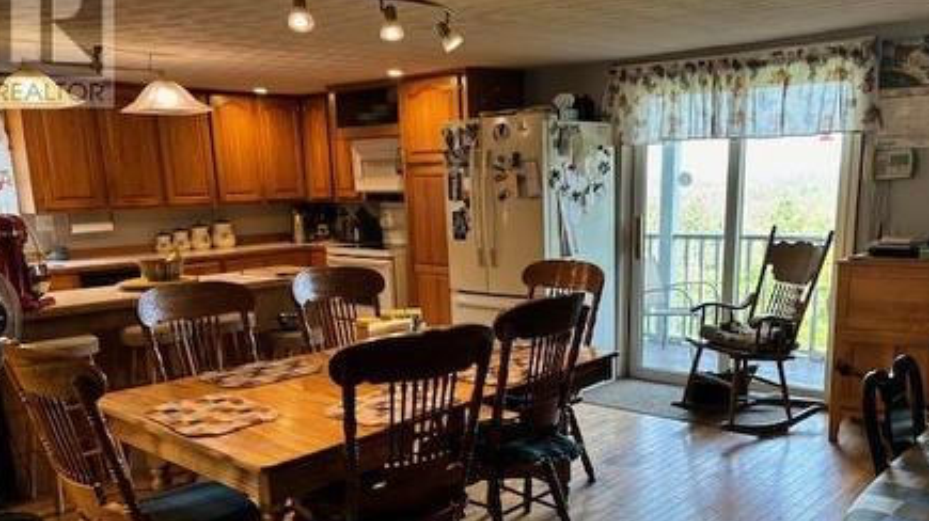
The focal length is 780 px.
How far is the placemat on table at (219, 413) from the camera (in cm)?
235.5
